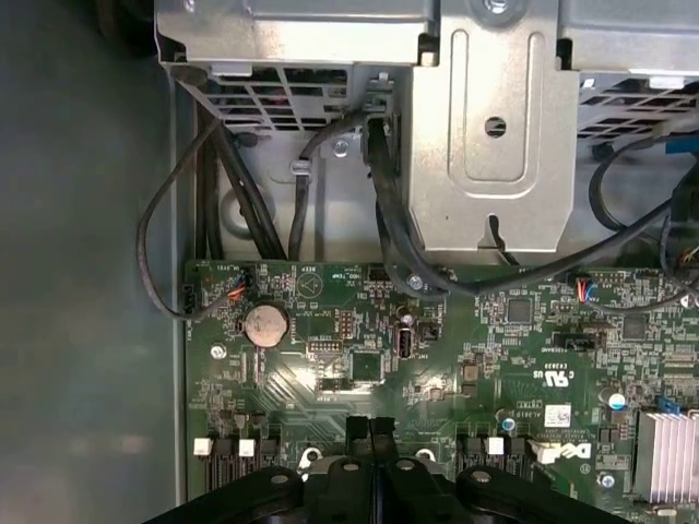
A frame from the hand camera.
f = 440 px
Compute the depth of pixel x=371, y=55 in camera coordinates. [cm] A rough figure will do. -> Roughly 12 cm.
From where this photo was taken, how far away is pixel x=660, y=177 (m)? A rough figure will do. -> Roughly 0.22 m.
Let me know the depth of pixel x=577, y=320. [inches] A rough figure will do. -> Roughly 8 in.
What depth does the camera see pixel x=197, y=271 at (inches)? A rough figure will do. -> Roughly 8 in.
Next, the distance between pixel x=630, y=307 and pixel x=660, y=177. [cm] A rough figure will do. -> Roughly 7 cm.
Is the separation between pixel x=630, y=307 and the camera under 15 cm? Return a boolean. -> False
